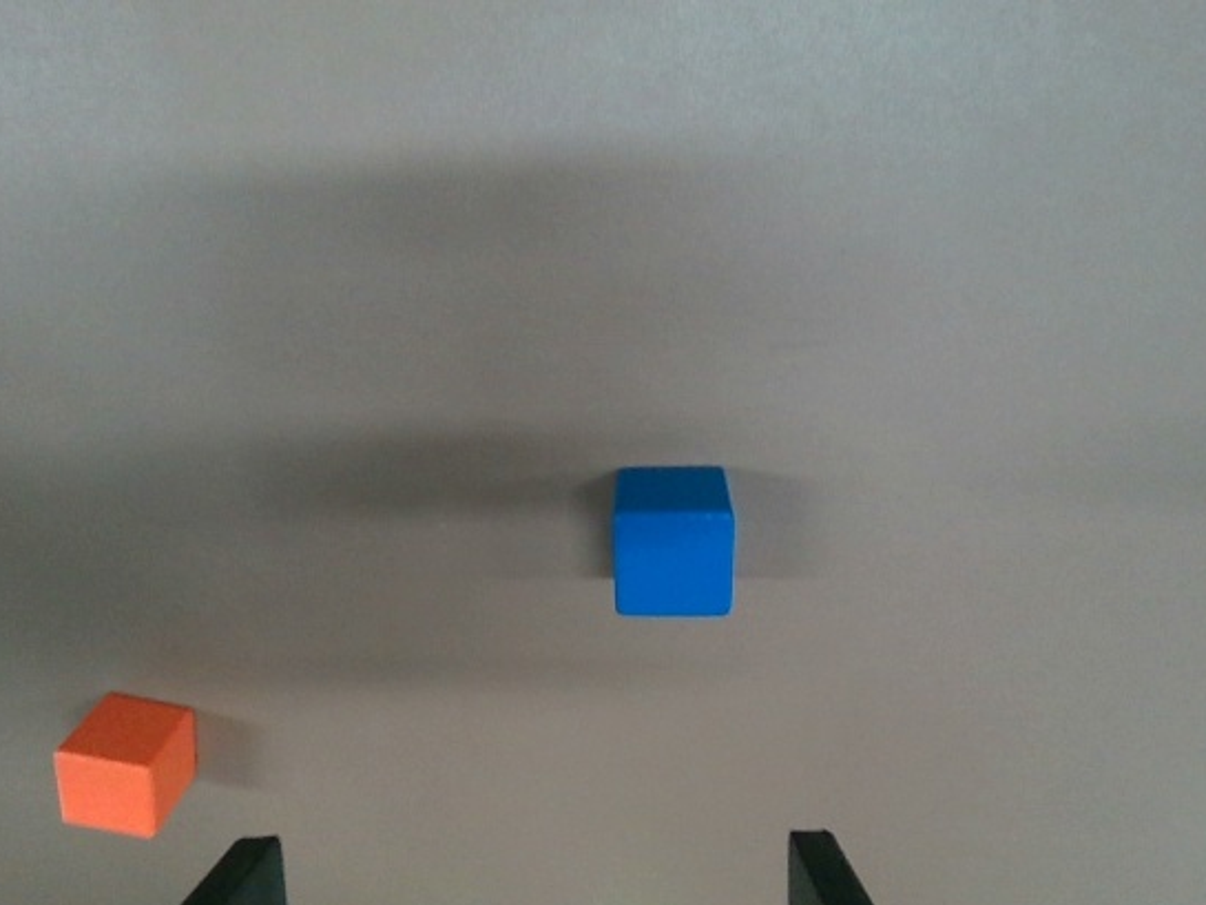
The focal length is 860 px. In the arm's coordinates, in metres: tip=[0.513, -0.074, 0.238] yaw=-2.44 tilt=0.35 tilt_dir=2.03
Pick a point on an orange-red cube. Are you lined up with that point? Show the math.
Orange-red cube: at (125, 764)
Where the gripper would land: (610, 426)
Offset right in the picture: about -0.242 m
Offset up in the picture: about -0.166 m
Picture right, in the arm's axes = (cos(yaw), sin(yaw)) = (cos(-2.44), sin(-2.44)) = (-0.764, -0.645)
Picture up, in the arm's axes = (-sin(yaw), cos(yaw)) = (0.645, -0.764)
Move = offset right * picture right + offset up * picture up = -0.242 * (-0.764, -0.645) + (-0.166) * (0.645, -0.764) = (0.078, 0.283) m
Goal = tip + move = (0.513, -0.074) + (0.078, 0.283) = (0.591, 0.209) m
Length of the move = sqrt(0.078^2 + 0.283^2) = 0.294 m
Lined up (within 0.02 m)? 0.294 >= 0.02, so no
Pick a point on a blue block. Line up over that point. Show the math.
Blue block: at (673, 521)
Where the gripper would land: (610, 426)
Offset right in the picture: about 0.028 m
Offset up in the picture: about -0.024 m
Picture right, in the arm's axes = (cos(yaw), sin(yaw)) = (cos(-2.44), sin(-2.44)) = (-0.764, -0.645)
Picture up, in the arm's axes = (-sin(yaw), cos(yaw)) = (0.645, -0.764)
Move = offset right * picture right + offset up * picture up = 0.028 * (-0.764, -0.645) + (-0.024) * (0.645, -0.764) = (-0.037, 0.000) m
Goal = tip + move = (0.513, -0.074) + (-0.037, 0.000) = (0.476, -0.074) m
Length of the move = sqrt((-0.037)^2 + 0.000^2) = 0.037 m
Lined up already (within 0.02 m)? 0.037 >= 0.02, so no
